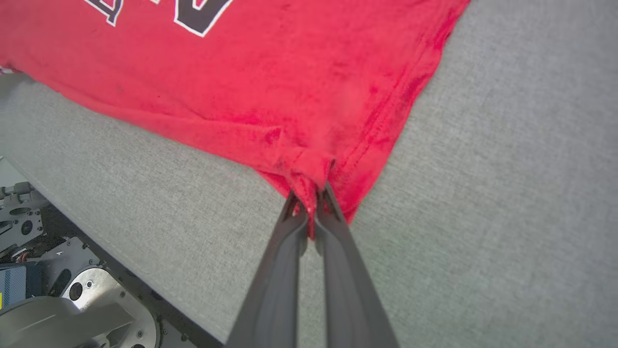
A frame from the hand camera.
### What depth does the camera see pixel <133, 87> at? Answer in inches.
6.6 in.

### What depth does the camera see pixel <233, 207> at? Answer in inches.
5.8 in.

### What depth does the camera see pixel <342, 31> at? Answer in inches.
6.1 in.

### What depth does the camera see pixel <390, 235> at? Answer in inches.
5.2 in.

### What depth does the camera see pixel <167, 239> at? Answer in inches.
6.0 in.

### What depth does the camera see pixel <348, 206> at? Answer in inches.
5.2 in.

